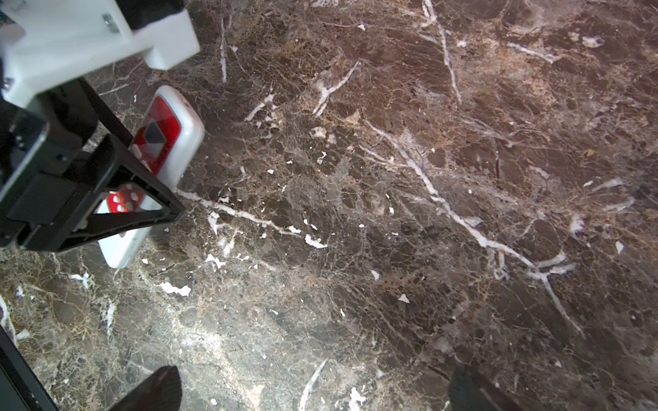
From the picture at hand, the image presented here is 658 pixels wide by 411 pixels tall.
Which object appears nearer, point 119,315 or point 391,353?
point 391,353

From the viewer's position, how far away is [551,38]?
27.6cm

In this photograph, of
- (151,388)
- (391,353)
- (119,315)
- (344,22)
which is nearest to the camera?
(151,388)

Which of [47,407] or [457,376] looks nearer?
[457,376]

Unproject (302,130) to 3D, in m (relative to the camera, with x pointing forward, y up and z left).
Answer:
(0.272, 0.068, 0.028)

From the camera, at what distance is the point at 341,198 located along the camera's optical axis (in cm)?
24.7

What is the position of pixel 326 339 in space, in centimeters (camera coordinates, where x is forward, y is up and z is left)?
(21.1, -10.2, 0.3)

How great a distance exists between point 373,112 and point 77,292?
0.331 m

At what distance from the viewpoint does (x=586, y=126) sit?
0.247 meters

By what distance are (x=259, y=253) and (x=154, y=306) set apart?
0.107m

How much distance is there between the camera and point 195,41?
0.507 ft

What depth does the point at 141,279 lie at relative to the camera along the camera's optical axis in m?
0.240

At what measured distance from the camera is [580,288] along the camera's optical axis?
209 millimetres

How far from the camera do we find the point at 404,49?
11.38 inches

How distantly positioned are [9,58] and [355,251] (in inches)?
8.81

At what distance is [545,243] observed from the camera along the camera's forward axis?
0.221m

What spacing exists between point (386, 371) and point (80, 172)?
0.232 m

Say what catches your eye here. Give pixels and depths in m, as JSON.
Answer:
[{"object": "remote control", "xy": [173, 132], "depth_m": 0.178}]
